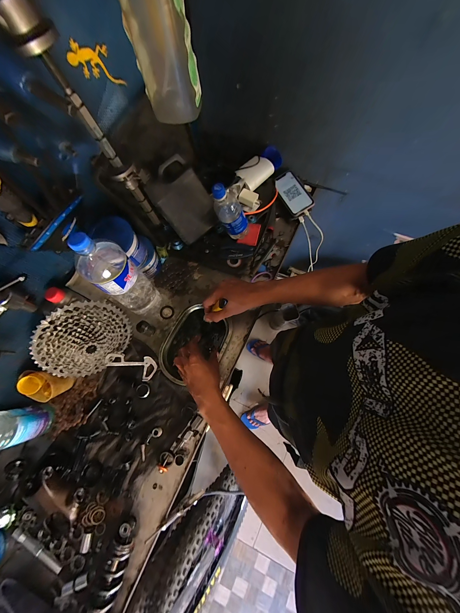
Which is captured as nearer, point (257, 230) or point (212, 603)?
point (257, 230)

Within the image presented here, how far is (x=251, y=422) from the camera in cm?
128.4

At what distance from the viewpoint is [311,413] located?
0.344 metres

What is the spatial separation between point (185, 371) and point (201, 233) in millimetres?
377

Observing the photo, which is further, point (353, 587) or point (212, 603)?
point (212, 603)

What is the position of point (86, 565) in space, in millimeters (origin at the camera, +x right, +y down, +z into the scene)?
(-298, 537, 450)

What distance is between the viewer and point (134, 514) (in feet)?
1.595

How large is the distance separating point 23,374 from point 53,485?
24.6 cm

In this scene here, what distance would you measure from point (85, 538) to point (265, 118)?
115.2cm

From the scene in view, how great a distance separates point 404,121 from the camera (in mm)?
530

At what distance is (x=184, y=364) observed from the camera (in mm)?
487

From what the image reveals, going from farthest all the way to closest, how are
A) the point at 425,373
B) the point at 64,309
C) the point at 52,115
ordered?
the point at 64,309, the point at 52,115, the point at 425,373

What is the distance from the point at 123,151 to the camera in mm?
481

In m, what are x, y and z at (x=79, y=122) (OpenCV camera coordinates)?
(-0.247, -0.303, 0.356)

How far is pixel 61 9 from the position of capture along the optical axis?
1.090 feet

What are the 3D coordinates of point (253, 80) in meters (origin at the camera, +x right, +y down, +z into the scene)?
(0.062, -0.590, 0.567)

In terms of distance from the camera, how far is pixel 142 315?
24.18 inches

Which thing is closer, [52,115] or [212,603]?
[52,115]

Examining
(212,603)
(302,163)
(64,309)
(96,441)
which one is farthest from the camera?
(212,603)

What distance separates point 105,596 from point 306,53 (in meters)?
1.102

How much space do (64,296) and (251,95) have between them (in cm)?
72.5

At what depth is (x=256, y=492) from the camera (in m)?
0.332

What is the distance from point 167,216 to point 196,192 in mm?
98
